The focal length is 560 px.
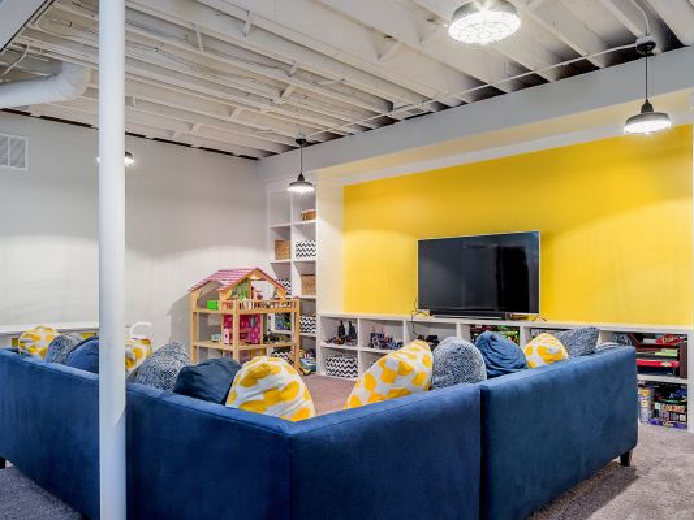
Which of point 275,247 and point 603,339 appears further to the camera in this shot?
point 275,247

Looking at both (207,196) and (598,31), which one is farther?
(207,196)

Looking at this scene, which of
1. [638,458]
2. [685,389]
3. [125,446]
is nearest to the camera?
[125,446]

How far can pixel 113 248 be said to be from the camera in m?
2.18

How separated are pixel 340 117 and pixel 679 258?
3201 millimetres

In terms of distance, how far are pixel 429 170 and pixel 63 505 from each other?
4.58 metres

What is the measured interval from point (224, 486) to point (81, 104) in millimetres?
4514

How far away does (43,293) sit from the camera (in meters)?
5.47

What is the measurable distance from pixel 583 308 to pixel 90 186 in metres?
5.02

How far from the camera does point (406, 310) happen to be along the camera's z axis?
6.22m

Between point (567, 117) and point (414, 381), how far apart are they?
328 cm

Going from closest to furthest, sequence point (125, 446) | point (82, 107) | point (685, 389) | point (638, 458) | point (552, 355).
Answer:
point (125, 446) < point (552, 355) < point (638, 458) < point (685, 389) < point (82, 107)

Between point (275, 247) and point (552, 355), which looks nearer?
point (552, 355)

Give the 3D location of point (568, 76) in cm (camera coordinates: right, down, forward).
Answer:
(180, -150, 455)

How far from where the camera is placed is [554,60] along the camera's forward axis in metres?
4.28

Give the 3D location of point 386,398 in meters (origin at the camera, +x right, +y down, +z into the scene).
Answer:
(0.14, 0.51, 2.05)

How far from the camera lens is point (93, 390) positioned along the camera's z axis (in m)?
2.38

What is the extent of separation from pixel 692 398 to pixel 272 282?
408cm

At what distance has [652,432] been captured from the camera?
13.3 ft

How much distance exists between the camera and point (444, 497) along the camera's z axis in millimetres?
1991

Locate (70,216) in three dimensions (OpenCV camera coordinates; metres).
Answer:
(-2.81, -0.44, 5.70)

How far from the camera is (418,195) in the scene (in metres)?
6.17

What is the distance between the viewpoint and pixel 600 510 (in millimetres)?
2672
